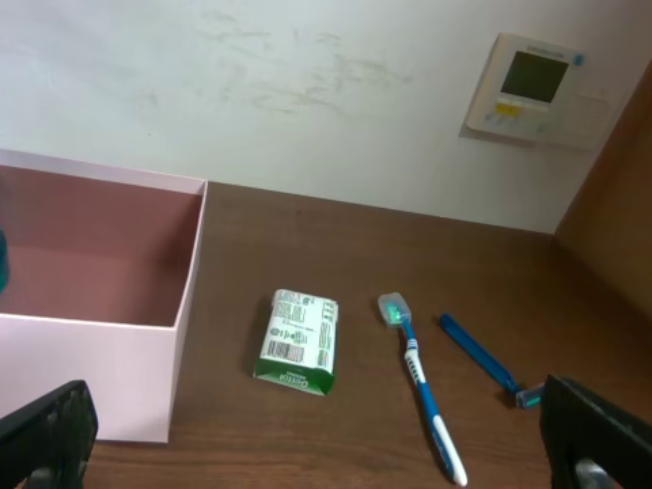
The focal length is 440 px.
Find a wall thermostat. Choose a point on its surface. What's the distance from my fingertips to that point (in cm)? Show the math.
Where the fingertips would meet: pixel (304, 404), depth ~ 9.5 cm
Wall thermostat: pixel (529, 87), depth ~ 59.0 cm
Forward = object depth - fingertip depth = 59.0 - 9.5 = 49.5 cm
Right of the fingertips ~ 30.1 cm
Down from the fingertips ~ -24.4 cm
Total distance = sqrt(forward**2 + right**2 + down**2) = sqrt(49.5**2 + 30.1**2 + (-24.4)**2) = 62.9 cm
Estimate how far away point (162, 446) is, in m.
0.263
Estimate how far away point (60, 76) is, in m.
0.527
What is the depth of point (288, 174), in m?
0.625
